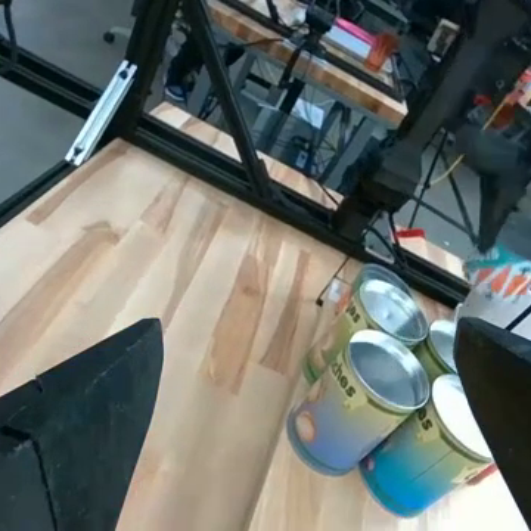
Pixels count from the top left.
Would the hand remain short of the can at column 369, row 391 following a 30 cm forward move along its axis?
no
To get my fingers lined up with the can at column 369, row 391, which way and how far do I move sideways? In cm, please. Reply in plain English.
With respect to the gripper tips, the lateral displacement of the can at column 369, row 391 is 5.2 cm to the right.
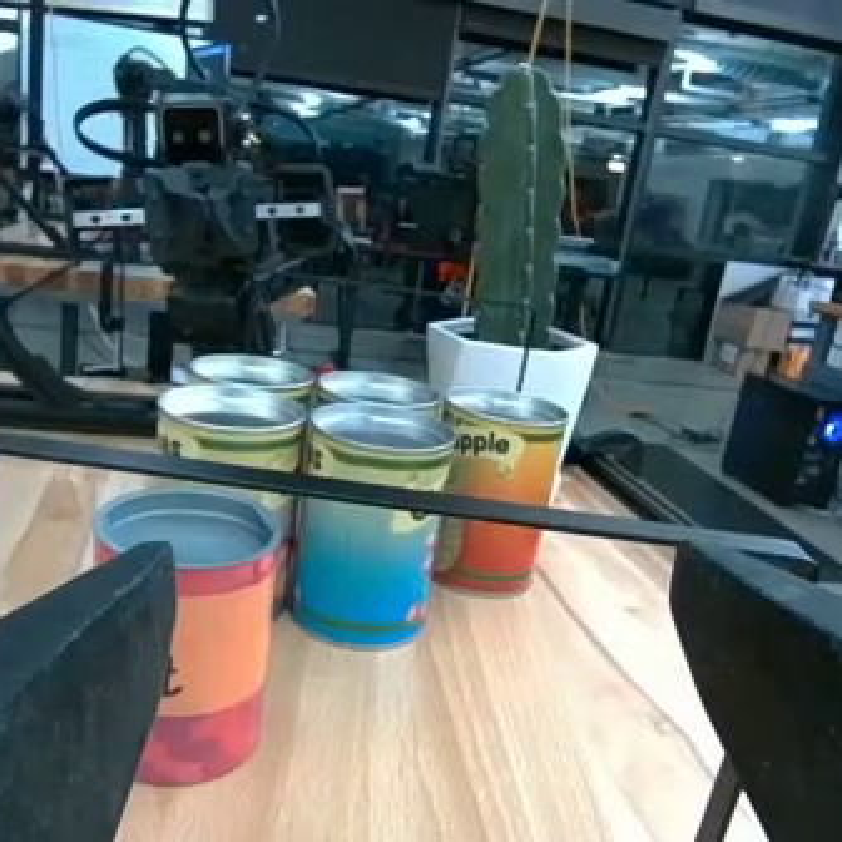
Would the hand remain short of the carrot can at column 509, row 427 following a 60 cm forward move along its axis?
no
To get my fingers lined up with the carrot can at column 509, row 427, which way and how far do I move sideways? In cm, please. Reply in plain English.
With respect to the gripper tips, the lateral displacement of the carrot can at column 509, row 427 is 6.3 cm to the right.
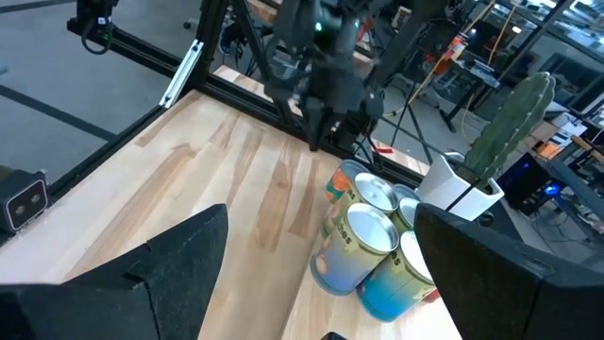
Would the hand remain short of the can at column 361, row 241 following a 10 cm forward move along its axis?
yes
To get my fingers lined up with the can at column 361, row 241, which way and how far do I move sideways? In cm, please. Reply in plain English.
With respect to the gripper tips, the lateral displacement of the can at column 361, row 241 is 5.6 cm to the right.
